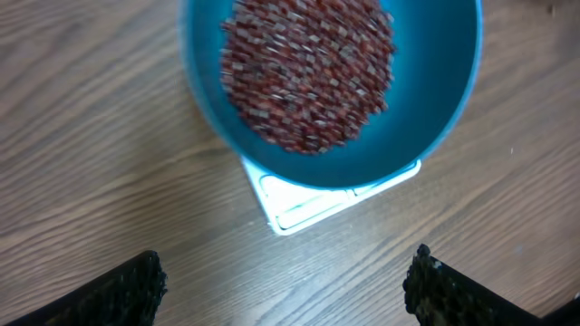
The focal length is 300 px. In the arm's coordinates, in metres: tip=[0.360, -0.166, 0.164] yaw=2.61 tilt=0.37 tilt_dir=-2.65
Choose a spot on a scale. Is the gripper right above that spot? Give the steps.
Scale: at (296, 205)
Going straight down, the gripper lands at: (254, 179)
Error right in the image ~ 0.038 m
Error up in the image ~ -0.025 m
Image right, in the arm's axes = (cos(yaw), sin(yaw)) = (cos(2.61), sin(2.61)) = (-0.862, 0.507)
Image up, in the arm's axes = (-sin(yaw), cos(yaw)) = (-0.507, -0.862)
Move = error right * image right + error up * image up = 0.038 * (-0.862, 0.507) + (-0.025) * (-0.507, -0.862) = (-0.020, 0.041) m
New position = tip + move = (0.360, -0.166) + (-0.020, 0.041) = (0.340, -0.125) m
Distance to move = sqrt((-0.020)**2 + 0.041**2) = 0.046 m
Lined up (within 0.02 m)? 0.046 >= 0.02, so no
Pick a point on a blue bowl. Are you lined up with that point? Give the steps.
Blue bowl: at (438, 28)
Going straight down, the gripper lands at: (254, 179)
Error right in the image ~ 0.117 m
Error up in the image ~ 0.109 m
Image right, in the arm's axes = (cos(yaw), sin(yaw)) = (cos(2.61), sin(2.61)) = (-0.862, 0.507)
Image up, in the arm's axes = (-sin(yaw), cos(yaw)) = (-0.507, -0.862)
Move = error right * image right + error up * image up = 0.117 * (-0.862, 0.507) + 0.109 * (-0.507, -0.862) = (-0.156, -0.035) m
New position = tip + move = (0.360, -0.166) + (-0.156, -0.035) = (0.204, -0.201) m
Distance to move = sqrt((-0.156)**2 + (-0.035)**2) = 0.160 m
Lined up (within 0.02 m)? 0.160 >= 0.02, so no
